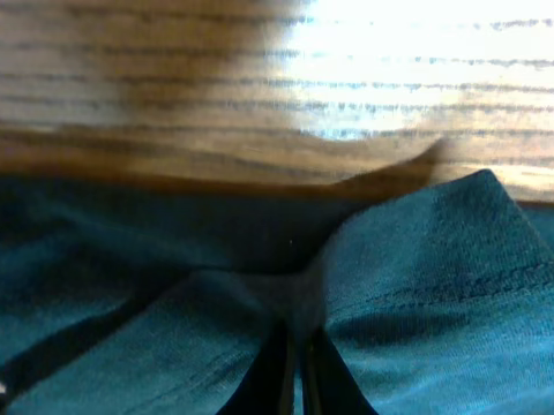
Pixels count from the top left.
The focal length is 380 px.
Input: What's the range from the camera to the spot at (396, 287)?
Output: 9.3 cm
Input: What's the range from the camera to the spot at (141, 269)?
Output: 9.7 cm
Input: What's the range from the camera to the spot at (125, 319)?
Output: 10.1 cm
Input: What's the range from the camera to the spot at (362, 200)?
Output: 9.2 cm
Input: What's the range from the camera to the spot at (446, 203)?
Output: 8.9 cm
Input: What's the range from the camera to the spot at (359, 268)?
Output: 9.3 cm
